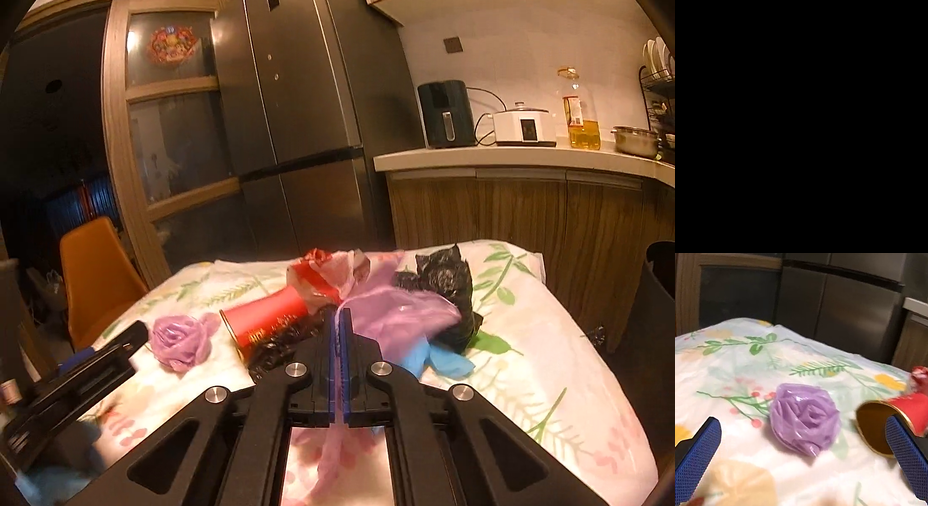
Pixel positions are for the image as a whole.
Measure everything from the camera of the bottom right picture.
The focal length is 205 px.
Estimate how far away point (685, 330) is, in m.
0.909
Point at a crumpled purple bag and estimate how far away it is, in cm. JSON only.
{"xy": [803, 420], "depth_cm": 17.8}
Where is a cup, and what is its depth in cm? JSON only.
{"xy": [918, 410], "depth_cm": 19.3}
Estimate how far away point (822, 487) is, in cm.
15.1
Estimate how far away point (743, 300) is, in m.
1.118
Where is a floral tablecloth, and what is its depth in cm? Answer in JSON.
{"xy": [726, 483], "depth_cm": 13.2}
